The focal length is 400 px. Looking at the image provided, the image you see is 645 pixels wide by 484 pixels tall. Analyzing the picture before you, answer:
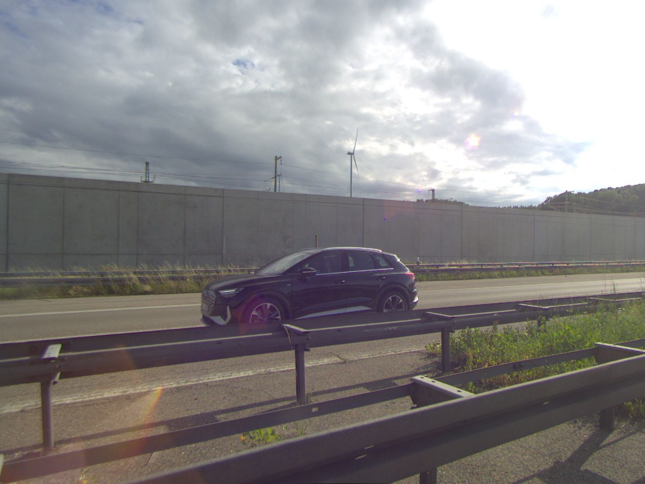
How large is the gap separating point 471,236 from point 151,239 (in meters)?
25.3

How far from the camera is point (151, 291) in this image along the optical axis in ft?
53.9

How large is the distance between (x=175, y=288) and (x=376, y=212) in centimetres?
1653

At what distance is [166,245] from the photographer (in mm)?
22876

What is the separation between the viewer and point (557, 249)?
3987 centimetres

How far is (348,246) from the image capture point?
28329mm

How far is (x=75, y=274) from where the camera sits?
16974 mm

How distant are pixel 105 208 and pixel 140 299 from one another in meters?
11.1

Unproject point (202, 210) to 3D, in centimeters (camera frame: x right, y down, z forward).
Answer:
(-701, -179, 2378)

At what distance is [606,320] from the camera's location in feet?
16.5

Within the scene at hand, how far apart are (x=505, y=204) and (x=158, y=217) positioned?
2944 centimetres

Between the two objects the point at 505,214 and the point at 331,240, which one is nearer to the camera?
the point at 331,240

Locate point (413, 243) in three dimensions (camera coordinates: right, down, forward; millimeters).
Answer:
(7185, 80, 30986)

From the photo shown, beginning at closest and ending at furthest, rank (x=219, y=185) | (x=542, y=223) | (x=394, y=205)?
(x=219, y=185) → (x=394, y=205) → (x=542, y=223)

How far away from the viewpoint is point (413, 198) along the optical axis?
31041 mm

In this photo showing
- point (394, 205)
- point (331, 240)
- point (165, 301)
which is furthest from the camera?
point (394, 205)

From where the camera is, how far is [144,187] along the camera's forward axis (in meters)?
22.4

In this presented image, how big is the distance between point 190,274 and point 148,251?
6.03 m

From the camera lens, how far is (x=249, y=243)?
25.0 metres

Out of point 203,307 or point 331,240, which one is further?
point 331,240

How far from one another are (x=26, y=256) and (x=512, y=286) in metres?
22.8

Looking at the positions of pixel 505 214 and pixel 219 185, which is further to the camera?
pixel 505 214

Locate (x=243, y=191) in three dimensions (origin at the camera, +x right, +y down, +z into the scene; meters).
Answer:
(-4.86, -2.99, 24.91)
